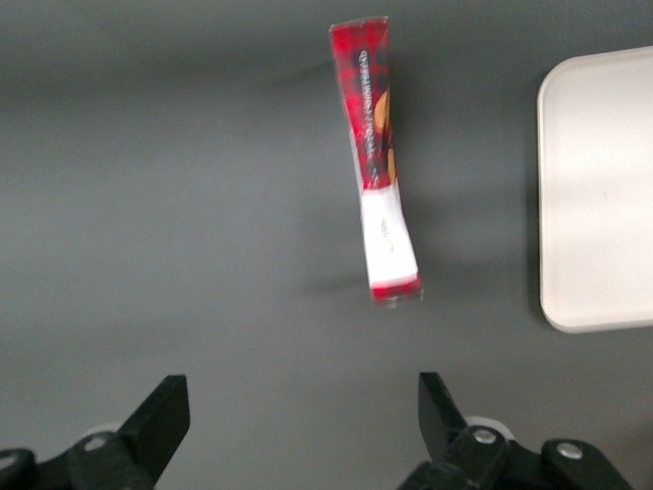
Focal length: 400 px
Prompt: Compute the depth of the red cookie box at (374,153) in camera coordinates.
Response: 276 millimeters

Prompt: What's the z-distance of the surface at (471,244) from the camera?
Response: 403 millimeters

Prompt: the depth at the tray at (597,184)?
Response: 383 millimeters

